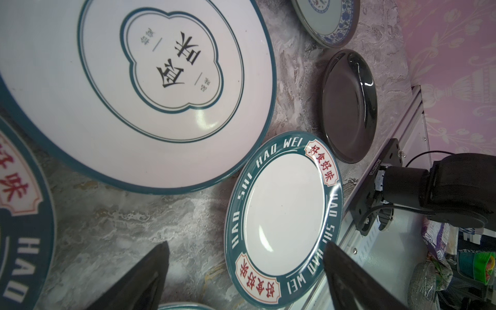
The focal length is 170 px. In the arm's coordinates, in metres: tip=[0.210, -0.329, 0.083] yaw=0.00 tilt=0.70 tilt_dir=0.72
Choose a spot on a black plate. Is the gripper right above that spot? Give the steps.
Black plate: at (348, 115)
Going straight down, the gripper lands at: (201, 211)
Error right in the picture ≈ 0.231 m
Error up in the picture ≈ 0.098 m
Picture right, in the arm's axes = (cos(yaw), sin(yaw)) = (cos(0.00), sin(0.00)) = (1.000, 0.000)
Picture up, in the arm's axes = (-sin(yaw), cos(yaw)) = (0.000, 1.000)
Move = error right × picture right + error up × picture up = 0.231 × (1.000, 0.000) + 0.098 × (0.000, 1.000) = (0.231, 0.098) m
New position = tip + move = (0.210, -0.329) + (0.231, 0.098) = (0.441, -0.231) m
Distance to move = √(0.231² + 0.098²) = 0.251 m
Lined up (within 0.02 m)? 0.251 ≥ 0.02, so no
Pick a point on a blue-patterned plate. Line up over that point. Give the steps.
Blue-patterned plate: at (328, 17)
Going straight down, the gripper lands at: (201, 211)
Error right in the picture ≈ 0.180 m
Error up in the picture ≈ 0.220 m
Picture right, in the arm's axes = (cos(yaw), sin(yaw)) = (cos(0.00), sin(0.00)) = (1.000, 0.000)
Picture up, in the arm's axes = (-sin(yaw), cos(yaw)) = (0.000, 1.000)
Move = error right × picture right + error up × picture up = 0.180 × (1.000, 0.000) + 0.220 × (0.000, 1.000) = (0.180, 0.220) m
New position = tip + move = (0.210, -0.329) + (0.180, 0.220) = (0.390, -0.109) m
Distance to move = √(0.180² + 0.220²) = 0.284 m
Already lined up (within 0.02 m)? 0.284 ≥ 0.02, so no
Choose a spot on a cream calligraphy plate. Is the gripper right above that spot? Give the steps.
Cream calligraphy plate: at (283, 218)
Going straight down, the gripper lands at: (201, 211)
Error right in the picture ≈ 0.095 m
Error up in the picture ≈ -0.025 m
Picture right, in the arm's axes = (cos(yaw), sin(yaw)) = (cos(0.00), sin(0.00)) = (1.000, 0.000)
Picture up, in the arm's axes = (-sin(yaw), cos(yaw)) = (0.000, 1.000)
Move = error right × picture right + error up × picture up = 0.095 × (1.000, 0.000) + (-0.025) × (0.000, 1.000) = (0.095, -0.025) m
New position = tip + move = (0.210, -0.329) + (0.095, -0.025) = (0.305, -0.354) m
Distance to move = √(0.095² + (-0.025)²) = 0.098 m
Lined up (within 0.02 m)? 0.098 ≥ 0.02, so no
